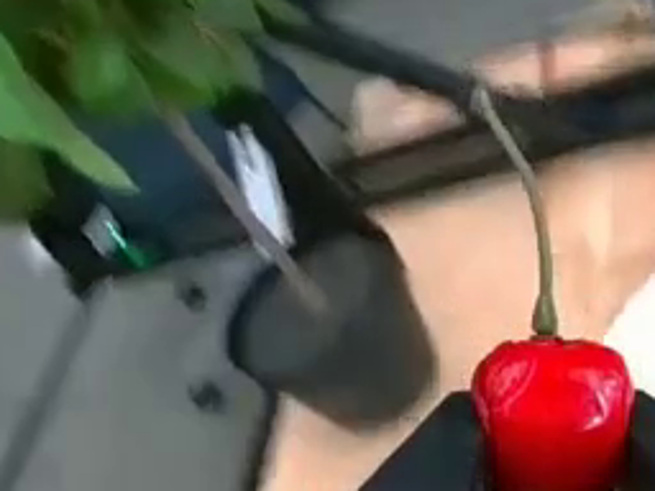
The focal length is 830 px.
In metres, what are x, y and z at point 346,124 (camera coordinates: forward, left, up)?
(0.811, -0.022, 0.116)

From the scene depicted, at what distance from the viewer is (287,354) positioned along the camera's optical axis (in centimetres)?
49.3

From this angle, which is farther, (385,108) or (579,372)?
(385,108)

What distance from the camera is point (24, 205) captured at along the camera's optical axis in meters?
0.335

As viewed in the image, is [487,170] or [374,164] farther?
[374,164]

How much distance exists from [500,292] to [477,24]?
202.4 cm

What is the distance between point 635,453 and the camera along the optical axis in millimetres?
82

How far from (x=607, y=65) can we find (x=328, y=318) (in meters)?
0.348

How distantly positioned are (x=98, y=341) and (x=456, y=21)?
4.533 ft

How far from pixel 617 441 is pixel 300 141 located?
1.964 feet

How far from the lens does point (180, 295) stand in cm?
234.1

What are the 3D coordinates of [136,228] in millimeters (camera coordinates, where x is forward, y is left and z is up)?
(825, 174, 14)

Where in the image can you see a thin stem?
(543,290)

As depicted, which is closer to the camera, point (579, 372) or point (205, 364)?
point (579, 372)

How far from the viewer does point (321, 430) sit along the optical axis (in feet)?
1.845

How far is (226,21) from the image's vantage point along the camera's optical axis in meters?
0.320

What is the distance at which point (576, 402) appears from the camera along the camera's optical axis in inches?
3.52

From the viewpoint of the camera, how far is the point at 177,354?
2.163 m
